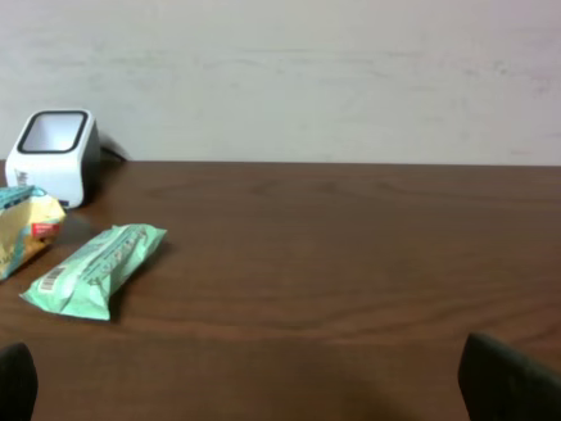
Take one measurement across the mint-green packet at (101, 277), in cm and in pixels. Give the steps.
True size ≈ 12.5 cm
Edge pixels: (54, 313), (165, 231)
Size in the image = √((165 − 54)² + (313 − 231)²) = 138 px
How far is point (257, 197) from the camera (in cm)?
51.4
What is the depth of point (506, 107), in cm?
55.1
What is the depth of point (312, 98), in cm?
55.6
